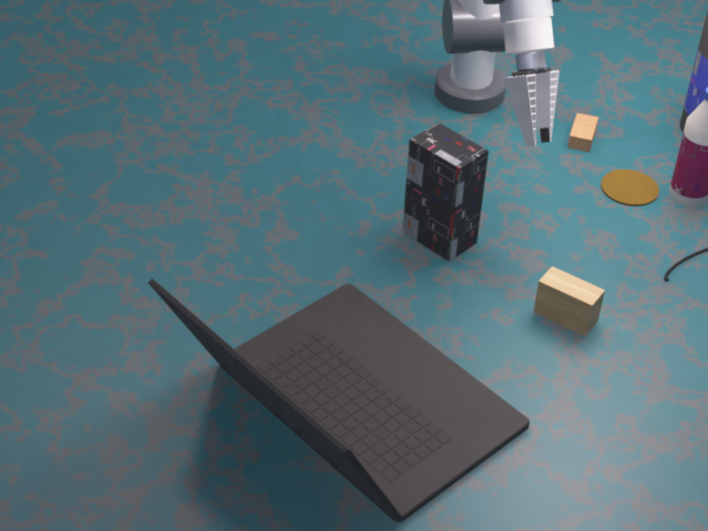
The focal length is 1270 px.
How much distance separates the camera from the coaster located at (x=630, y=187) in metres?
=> Approximately 2.06 meters.
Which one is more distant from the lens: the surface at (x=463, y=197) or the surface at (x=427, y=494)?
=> It's the surface at (x=463, y=197).
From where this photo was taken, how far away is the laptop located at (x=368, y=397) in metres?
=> Roughly 1.68 meters from the viewpoint.
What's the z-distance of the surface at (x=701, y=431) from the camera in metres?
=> It's roughly 1.67 meters from the lens.
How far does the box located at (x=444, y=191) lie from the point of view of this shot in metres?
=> That's 1.84 meters.
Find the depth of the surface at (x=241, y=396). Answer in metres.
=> 1.69 meters or so.
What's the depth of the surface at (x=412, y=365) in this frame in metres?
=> The surface at (x=412, y=365) sits about 1.73 meters away.
